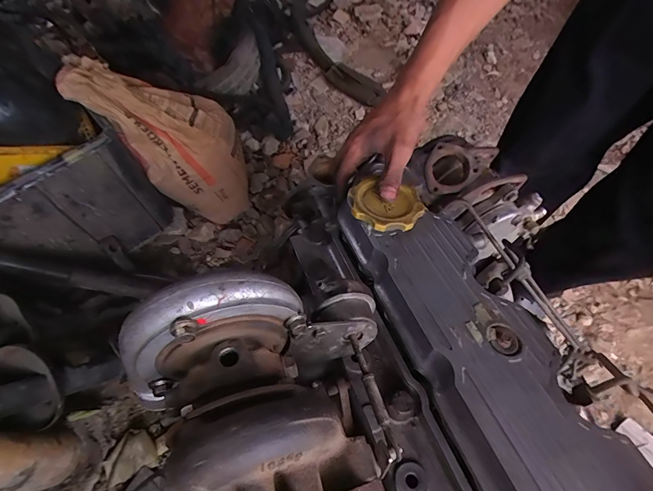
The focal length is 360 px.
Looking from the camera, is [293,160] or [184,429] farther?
[293,160]

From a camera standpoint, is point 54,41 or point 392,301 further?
point 54,41

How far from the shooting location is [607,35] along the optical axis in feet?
1.501

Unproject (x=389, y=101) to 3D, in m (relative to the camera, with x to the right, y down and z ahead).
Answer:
(0.067, -0.152, 0.385)

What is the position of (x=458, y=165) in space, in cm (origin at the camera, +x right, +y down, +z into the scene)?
(21.2, -12.9, 58.3)

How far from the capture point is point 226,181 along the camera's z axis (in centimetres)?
101.4

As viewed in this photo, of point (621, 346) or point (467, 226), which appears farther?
point (621, 346)

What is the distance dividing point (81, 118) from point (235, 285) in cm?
85.3

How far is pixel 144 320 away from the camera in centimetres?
22.8

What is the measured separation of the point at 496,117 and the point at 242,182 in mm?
880

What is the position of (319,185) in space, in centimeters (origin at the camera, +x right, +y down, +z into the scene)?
(-0.9, -7.9, 47.7)

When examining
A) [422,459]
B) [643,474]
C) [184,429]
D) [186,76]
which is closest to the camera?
[184,429]

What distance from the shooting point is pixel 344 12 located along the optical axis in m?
1.556

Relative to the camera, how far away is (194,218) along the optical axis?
3.645 ft

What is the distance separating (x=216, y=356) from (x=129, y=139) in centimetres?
81.3

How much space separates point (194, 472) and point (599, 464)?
0.843ft

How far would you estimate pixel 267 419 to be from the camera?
197 millimetres

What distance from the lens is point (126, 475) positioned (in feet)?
2.546

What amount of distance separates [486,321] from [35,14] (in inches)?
79.82

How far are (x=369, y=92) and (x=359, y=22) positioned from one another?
16.30 inches

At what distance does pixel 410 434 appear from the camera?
322mm

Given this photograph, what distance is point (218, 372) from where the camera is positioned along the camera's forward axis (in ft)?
0.754

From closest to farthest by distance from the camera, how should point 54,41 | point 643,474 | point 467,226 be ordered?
point 643,474 < point 467,226 < point 54,41
